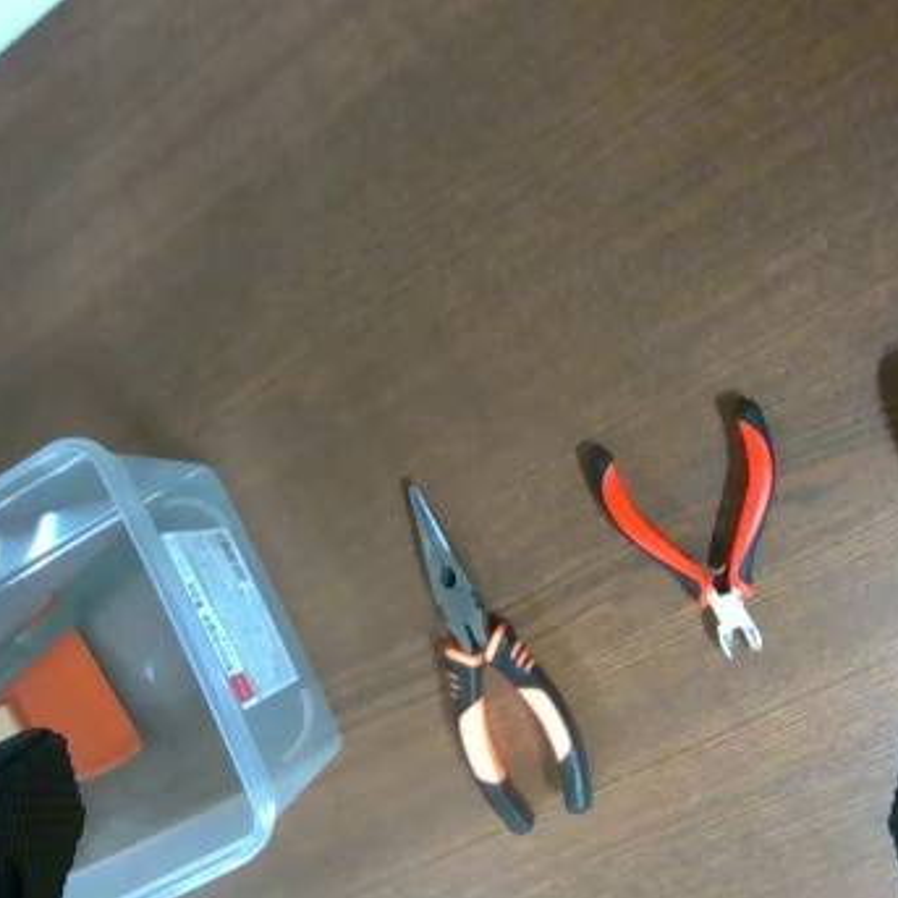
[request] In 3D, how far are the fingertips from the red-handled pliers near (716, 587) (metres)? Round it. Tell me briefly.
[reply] 0.29 m in a straight line.
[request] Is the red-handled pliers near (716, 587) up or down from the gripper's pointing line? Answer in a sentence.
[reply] Move down.
